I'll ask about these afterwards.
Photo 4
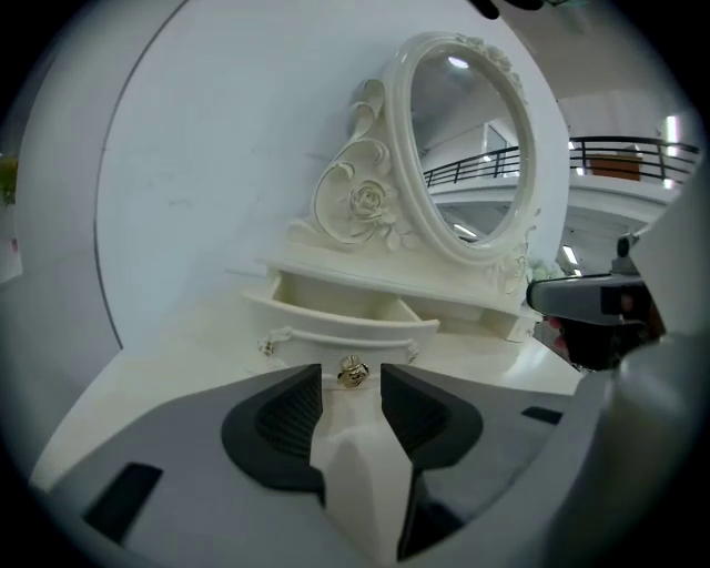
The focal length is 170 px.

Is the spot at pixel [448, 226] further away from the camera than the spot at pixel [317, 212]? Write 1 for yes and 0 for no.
1
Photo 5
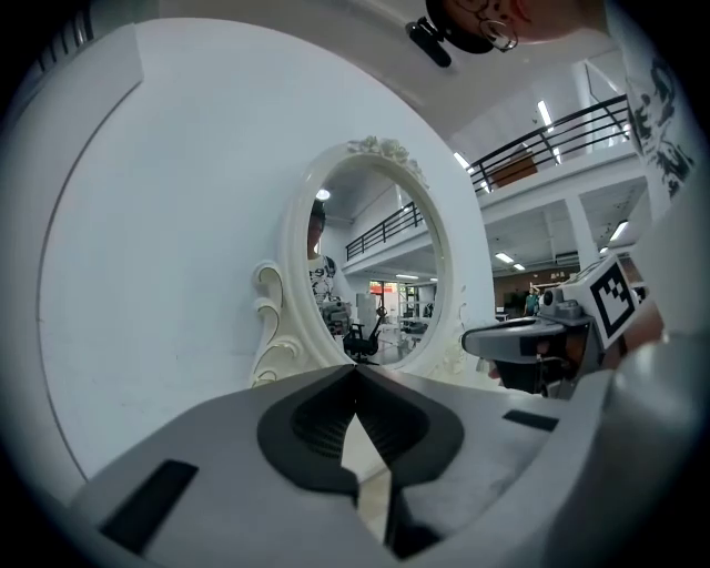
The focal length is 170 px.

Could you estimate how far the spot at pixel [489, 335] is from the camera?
14.3cm
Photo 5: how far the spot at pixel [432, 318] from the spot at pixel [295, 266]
44.8cm
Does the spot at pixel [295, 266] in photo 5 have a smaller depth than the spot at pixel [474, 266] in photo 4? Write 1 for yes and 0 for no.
1
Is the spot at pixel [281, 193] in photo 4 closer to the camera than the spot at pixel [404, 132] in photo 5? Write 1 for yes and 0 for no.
1
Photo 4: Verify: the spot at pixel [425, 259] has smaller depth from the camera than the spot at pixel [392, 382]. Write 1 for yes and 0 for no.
0
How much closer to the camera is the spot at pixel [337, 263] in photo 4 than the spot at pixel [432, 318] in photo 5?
23.9cm
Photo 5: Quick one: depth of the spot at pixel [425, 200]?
50.6cm
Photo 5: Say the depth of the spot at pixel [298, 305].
26.6cm
